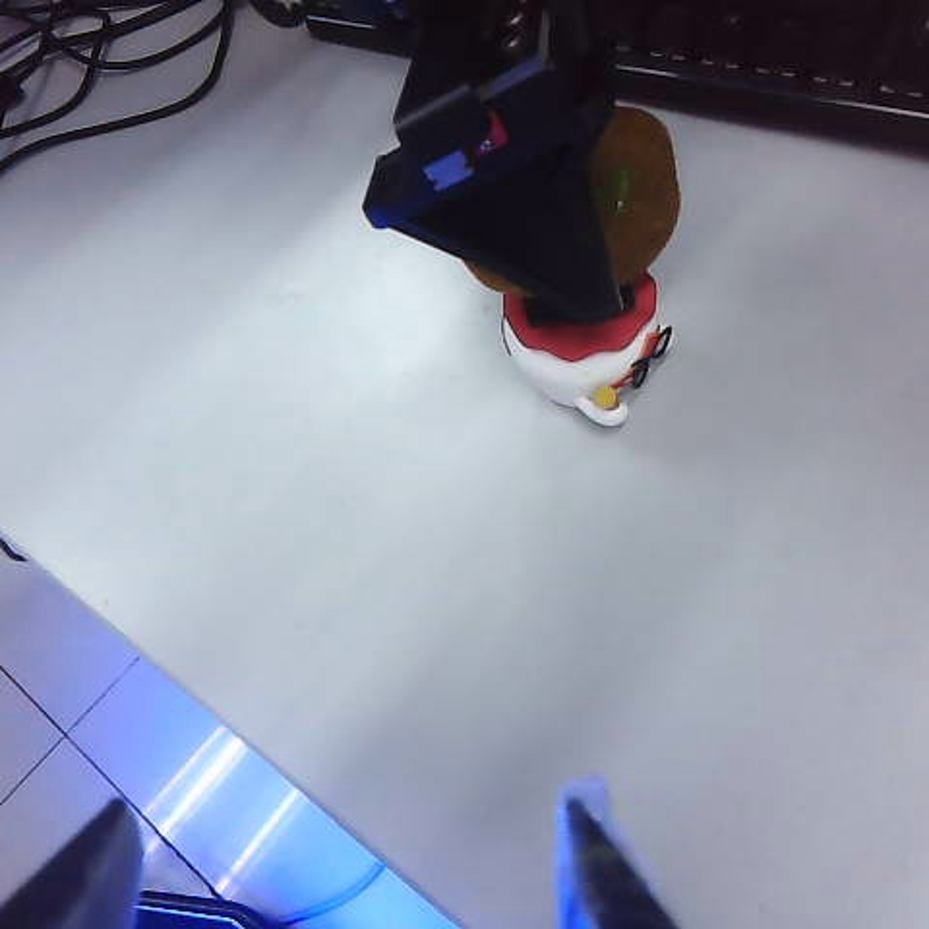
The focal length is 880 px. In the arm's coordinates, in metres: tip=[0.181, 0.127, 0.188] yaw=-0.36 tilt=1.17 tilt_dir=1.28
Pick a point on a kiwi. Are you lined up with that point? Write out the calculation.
Kiwi: pixel (655, 179)
Spot straight below the gripper: below the picture
Offset right in the picture ≈ 0.058 m
Offset up in the picture ≈ 0.187 m
Picture right, in the arm's axes = (cos(yaw), sin(yaw)) = (cos(-0.36), sin(-0.36)) = (0.936, -0.352)
Picture up, in the arm's axes = (-sin(yaw), cos(yaw)) = (0.352, 0.936)
Move = offset right · picture right + offset up · picture up = 0.058 · (0.936, -0.352) + 0.187 · (0.352, 0.936) = (0.120, 0.155) m
New position = tip + move = (0.181, 0.127) + (0.120, 0.155) = (0.301, 0.282) m
Distance to move = √(0.120² + 0.155²) = 0.196 m
Lined up (within 0.02 m)? 0.196 ≥ 0.02, so no
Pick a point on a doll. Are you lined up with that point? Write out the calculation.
Doll: pixel (583, 366)
Spot straight below the gripper: below the picture
Offset right in the picture ≈ 0.034 m
Offset up in the picture ≈ 0.170 m
Picture right, in the arm's axes = (cos(yaw), sin(yaw)) = (cos(-0.36), sin(-0.36)) = (0.936, -0.352)
Picture up, in the arm's axes = (-sin(yaw), cos(yaw)) = (0.352, 0.936)
Move = offset right · picture right + offset up · picture up = 0.034 · (0.936, -0.352) + 0.170 · (0.352, 0.936) = (0.092, 0.147) m
New position = tip + move = (0.181, 0.127) + (0.092, 0.147) = (0.273, 0.274) m
Distance to move = √(0.092² + 0.147²) = 0.173 m
Lined up (within 0.02 m)? 0.173 ≥ 0.02, so no
